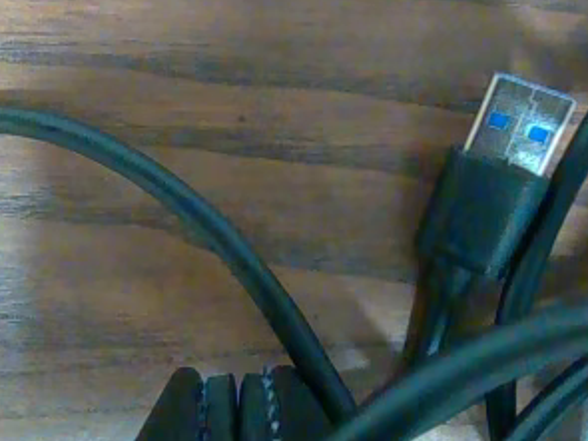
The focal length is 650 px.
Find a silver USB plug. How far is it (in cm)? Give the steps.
Pixel: (527, 110)
Edge pixels: (482, 109), (559, 140)
Size in pixels = sqrt((559 - 482)^2 + (140 - 109)^2) = 83 px
Real size ≈ 1.3 cm
Distance = focal length * real size / size in pixels = 650 * 1.3 / 83 = 10.2 cm
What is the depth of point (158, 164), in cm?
10.6
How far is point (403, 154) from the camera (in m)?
0.11
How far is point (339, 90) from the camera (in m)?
0.11
